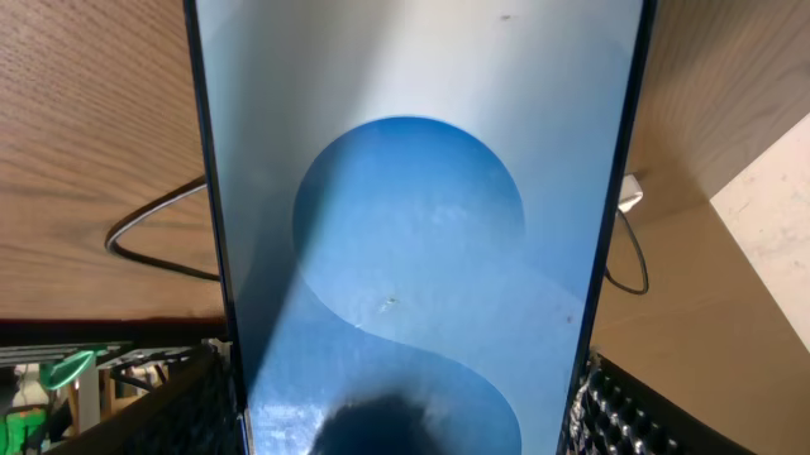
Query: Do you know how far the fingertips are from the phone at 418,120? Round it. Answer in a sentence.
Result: The distance from the fingertips to the phone at 418,120 is 0.06 m.
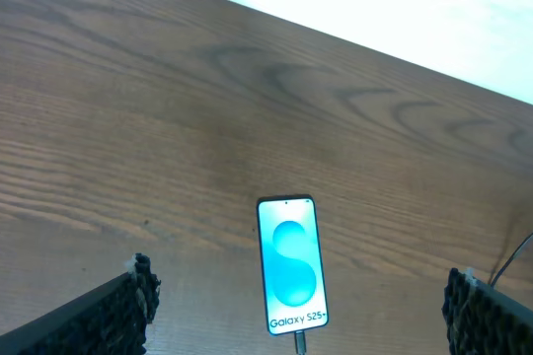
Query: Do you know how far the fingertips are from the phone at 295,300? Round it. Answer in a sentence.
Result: The distance from the fingertips to the phone at 295,300 is 0.31 m.
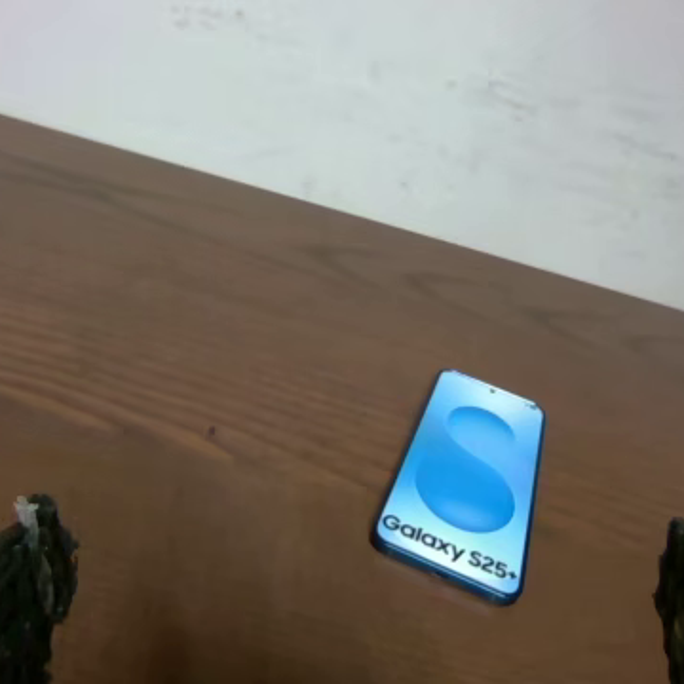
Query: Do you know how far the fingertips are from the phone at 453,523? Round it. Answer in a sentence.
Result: The distance from the fingertips to the phone at 453,523 is 0.22 m.
